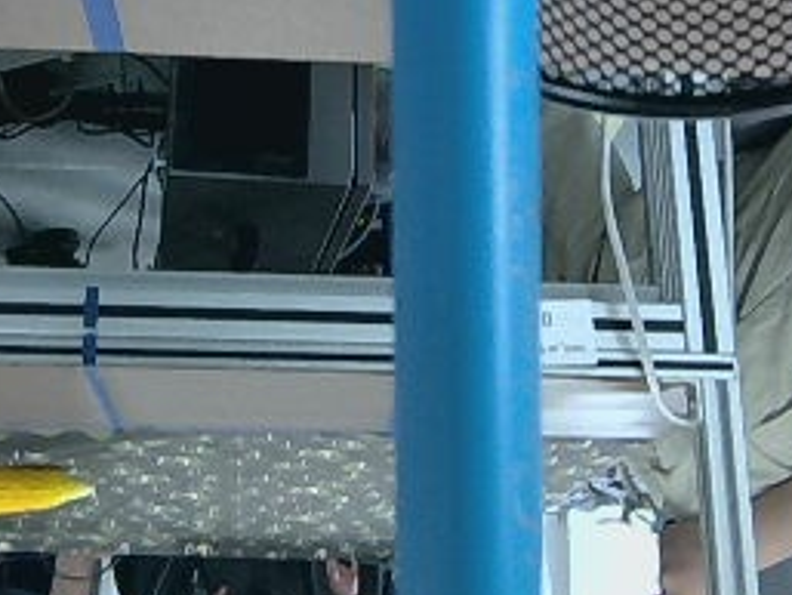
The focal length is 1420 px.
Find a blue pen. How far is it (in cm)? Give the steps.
Location: (469, 331)
Endpoints: (395, 367), (540, 366)
Span in pixels = sqrt((540 - 395)^2 + (367 - 366)^2) = 145 px
Real span: about 1.4 cm
Distance = focal length * real span / span in pixels = 1420 * 1.4 / 145 = 13.7 cm
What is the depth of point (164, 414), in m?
1.219
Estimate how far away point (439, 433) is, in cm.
13.7
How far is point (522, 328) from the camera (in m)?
0.138
